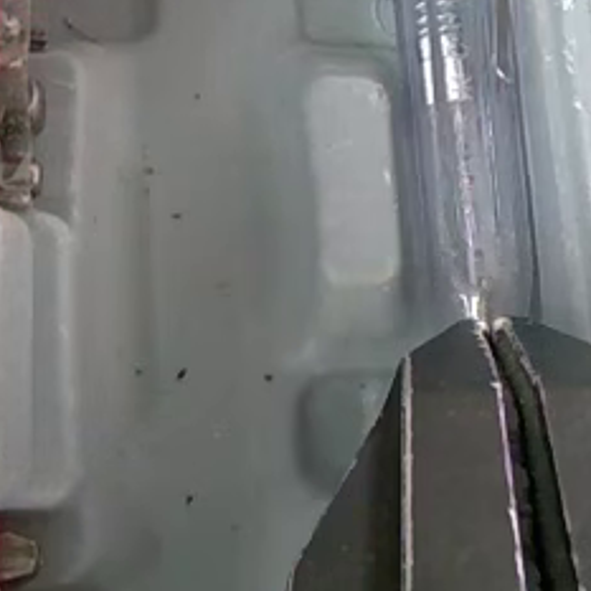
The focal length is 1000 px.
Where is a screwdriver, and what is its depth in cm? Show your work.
Position in the image: (457, 117)
Edge pixels: (404, 96), (515, 86)
Span in the image = sqrt((515 - 404)^2 + (96 - 86)^2) = 111 px
Physical span ≈ 1.2 cm
Depth = focal length * physical span / span in the image = 1000 * 1.2 / 111 = 10.8 cm
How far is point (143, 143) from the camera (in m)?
0.11
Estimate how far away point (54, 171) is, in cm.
10.6
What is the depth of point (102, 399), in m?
0.10
